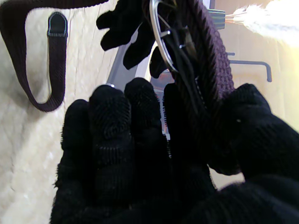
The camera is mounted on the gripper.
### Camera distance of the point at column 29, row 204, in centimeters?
Roughly 30.0 cm.

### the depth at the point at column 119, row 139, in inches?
Roughly 3.2 in.

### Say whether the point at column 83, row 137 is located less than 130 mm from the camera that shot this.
Yep.

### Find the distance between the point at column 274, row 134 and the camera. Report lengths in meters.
Roughly 0.063 m.

